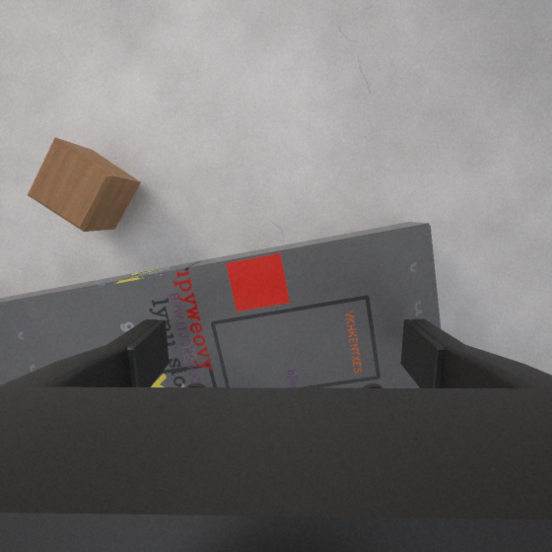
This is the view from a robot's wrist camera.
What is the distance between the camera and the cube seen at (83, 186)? roughly 12.5 cm
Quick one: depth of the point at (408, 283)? roughly 12.9 cm
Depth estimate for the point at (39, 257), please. roughly 15.9 cm
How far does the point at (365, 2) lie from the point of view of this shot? roughly 13.1 cm
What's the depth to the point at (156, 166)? roughly 14.8 cm
